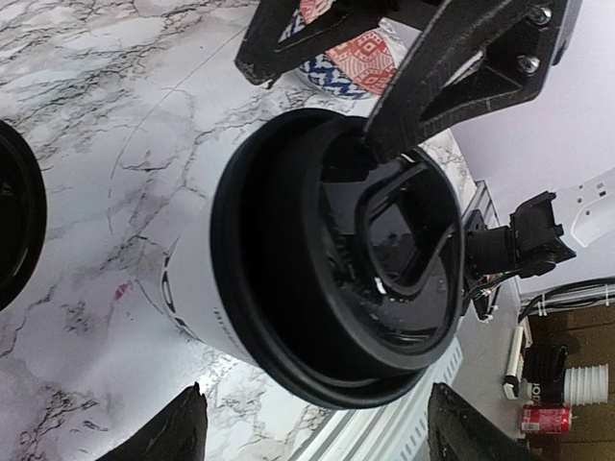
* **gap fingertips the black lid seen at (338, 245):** 2 in
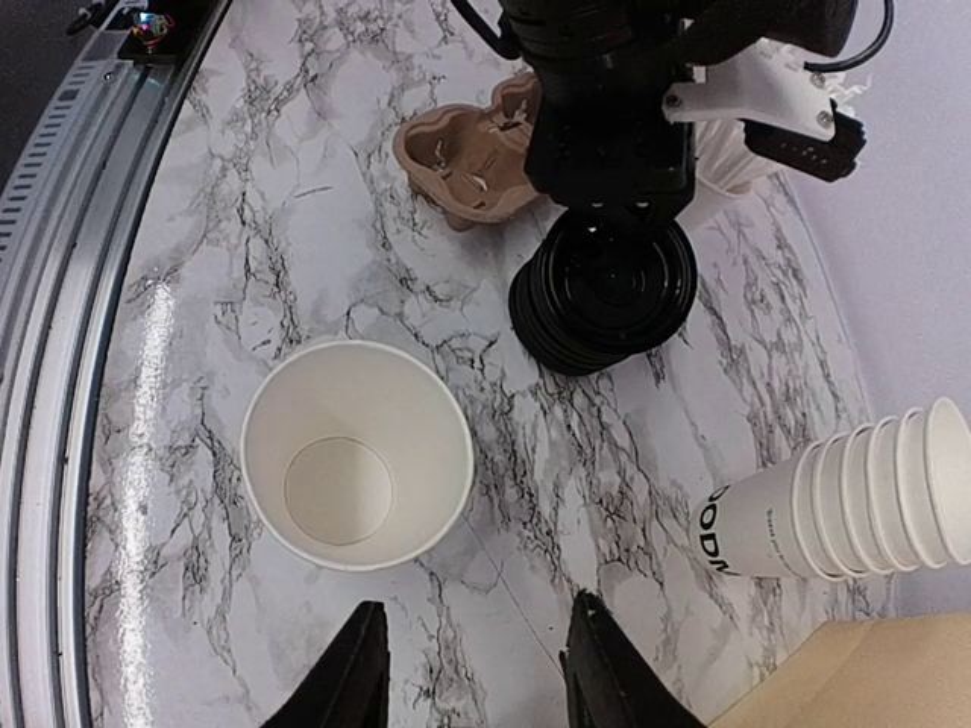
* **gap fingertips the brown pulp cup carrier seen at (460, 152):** 15 in
